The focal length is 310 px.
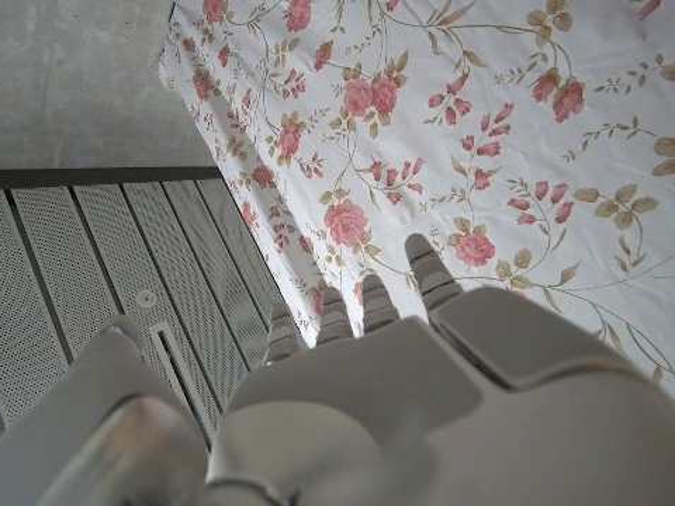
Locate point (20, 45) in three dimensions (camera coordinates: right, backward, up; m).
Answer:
(-0.880, -0.750, 0.533)

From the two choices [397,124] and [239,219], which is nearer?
[397,124]

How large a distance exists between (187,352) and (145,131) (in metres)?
0.90

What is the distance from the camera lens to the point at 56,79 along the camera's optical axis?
34.45 inches

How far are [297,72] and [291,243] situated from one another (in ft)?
1.05

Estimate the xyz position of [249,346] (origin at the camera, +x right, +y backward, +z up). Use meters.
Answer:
(-0.417, -1.408, -0.403)

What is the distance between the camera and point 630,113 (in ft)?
1.34

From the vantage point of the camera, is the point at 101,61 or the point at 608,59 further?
the point at 101,61

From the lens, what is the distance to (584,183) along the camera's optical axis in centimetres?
43.5

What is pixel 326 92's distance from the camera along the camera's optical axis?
59.4 centimetres

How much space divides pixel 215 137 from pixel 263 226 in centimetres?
26.6

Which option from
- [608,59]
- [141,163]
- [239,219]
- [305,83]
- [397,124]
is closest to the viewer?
[608,59]

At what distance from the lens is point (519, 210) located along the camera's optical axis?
0.47 metres

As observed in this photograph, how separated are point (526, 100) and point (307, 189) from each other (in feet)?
1.18

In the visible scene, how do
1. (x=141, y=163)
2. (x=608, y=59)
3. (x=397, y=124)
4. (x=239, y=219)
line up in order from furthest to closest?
1. (x=239, y=219)
2. (x=141, y=163)
3. (x=397, y=124)
4. (x=608, y=59)

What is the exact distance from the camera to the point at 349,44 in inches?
22.17

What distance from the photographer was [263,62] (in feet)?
2.18

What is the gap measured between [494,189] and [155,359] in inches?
46.37

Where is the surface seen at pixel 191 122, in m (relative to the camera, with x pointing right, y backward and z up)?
(-0.691, -1.398, 0.566)

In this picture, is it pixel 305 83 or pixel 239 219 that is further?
pixel 239 219

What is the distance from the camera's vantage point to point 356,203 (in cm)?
58.9

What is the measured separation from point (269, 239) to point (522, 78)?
501 millimetres

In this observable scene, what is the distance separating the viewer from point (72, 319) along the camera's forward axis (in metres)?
0.94
